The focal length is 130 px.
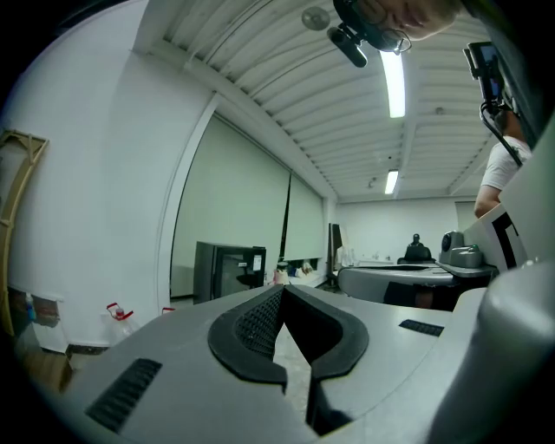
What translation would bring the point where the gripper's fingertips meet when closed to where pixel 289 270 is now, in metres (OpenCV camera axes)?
(0.199, 1.016, 2.592)

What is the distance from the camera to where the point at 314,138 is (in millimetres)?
2050

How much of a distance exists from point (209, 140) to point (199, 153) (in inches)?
9.29

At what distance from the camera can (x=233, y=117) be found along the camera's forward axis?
1.444m

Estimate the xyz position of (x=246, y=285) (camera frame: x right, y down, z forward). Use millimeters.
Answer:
(-223, 439, 823)

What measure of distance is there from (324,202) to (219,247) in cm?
356.5

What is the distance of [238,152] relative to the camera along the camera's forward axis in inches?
64.78

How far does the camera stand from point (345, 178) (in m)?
3.095

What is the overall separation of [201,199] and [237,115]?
121.1cm

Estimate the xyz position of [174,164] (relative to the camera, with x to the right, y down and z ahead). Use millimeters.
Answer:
(-945, -515, 942)

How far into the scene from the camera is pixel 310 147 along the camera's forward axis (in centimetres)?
230.1

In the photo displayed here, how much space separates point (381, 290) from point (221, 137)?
6.403ft

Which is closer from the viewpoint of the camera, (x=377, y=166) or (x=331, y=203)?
(x=377, y=166)

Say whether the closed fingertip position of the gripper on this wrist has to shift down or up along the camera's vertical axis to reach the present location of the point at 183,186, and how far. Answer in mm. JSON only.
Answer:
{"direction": "up", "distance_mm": 366}

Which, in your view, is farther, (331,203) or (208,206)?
(331,203)

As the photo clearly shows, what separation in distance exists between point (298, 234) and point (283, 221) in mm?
558

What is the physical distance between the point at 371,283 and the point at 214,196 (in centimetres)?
156.7

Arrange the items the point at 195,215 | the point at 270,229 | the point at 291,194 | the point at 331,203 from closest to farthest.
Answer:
the point at 195,215 → the point at 270,229 → the point at 291,194 → the point at 331,203

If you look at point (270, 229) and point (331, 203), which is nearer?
point (270, 229)

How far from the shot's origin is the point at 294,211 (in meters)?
2.605

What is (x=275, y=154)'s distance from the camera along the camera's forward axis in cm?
219.7

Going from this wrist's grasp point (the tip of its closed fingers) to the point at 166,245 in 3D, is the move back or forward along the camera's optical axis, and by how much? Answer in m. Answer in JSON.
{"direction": "forward", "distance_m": 0.777}

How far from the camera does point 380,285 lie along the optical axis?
97 millimetres

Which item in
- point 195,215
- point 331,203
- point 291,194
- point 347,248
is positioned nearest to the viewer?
point 195,215

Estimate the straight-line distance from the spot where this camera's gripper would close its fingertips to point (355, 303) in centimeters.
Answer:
5.8

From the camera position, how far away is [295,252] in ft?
8.478

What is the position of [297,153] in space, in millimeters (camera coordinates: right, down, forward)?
(333, -1303, 2319)
